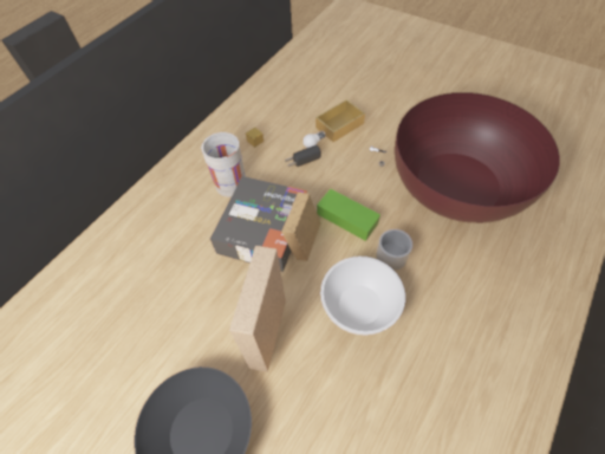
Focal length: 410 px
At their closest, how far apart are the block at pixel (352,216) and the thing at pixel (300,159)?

80 mm

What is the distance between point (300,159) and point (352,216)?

147 mm

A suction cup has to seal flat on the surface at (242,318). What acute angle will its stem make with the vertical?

0°

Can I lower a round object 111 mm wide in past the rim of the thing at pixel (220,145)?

no

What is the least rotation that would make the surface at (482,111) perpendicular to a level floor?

12°

